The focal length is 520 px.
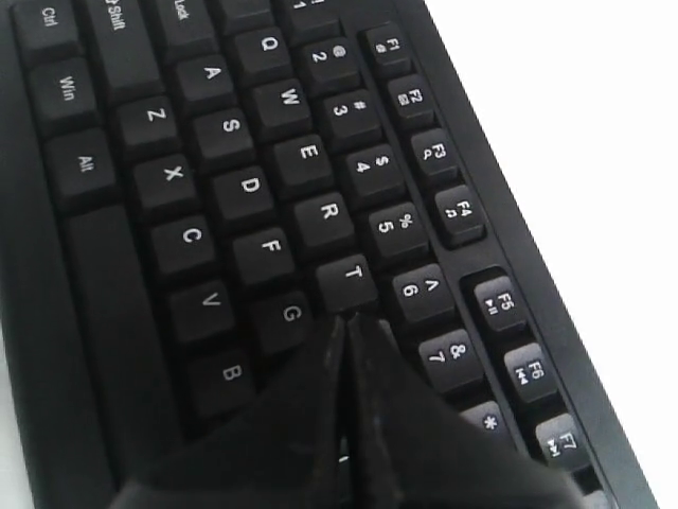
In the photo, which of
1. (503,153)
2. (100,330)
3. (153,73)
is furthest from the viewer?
(503,153)

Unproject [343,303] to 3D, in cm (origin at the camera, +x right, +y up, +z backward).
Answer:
(0.1, -1.9, -13.9)

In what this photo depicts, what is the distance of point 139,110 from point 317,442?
0.118 meters

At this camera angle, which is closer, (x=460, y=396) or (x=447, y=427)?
(x=447, y=427)

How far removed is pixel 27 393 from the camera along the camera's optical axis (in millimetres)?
131

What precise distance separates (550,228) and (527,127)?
38 millimetres

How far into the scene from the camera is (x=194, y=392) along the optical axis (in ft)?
0.423

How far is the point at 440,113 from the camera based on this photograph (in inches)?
6.34

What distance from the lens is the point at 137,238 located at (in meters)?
0.142

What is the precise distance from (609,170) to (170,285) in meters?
0.154

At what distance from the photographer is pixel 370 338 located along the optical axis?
0.101 metres

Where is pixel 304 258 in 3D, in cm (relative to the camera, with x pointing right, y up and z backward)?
(-0.9, -0.7, -14.3)

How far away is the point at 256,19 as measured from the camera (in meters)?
0.163

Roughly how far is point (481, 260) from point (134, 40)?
12.1 centimetres

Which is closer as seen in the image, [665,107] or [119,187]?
[119,187]

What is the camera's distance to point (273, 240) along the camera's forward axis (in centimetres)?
14.3

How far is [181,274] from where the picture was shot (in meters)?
0.138

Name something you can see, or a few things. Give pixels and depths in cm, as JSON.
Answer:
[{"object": "keys", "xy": [245, 203], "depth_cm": 14.5}]
